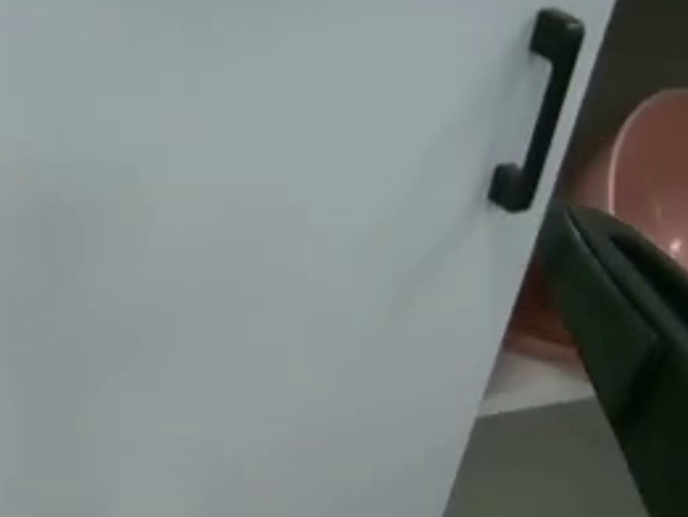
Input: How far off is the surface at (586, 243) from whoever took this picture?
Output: 5.1 inches
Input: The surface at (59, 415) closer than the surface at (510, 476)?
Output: yes
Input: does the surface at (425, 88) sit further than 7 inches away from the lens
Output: yes
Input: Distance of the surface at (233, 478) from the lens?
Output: 19.8 inches
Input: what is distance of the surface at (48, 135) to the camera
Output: 13.7 inches
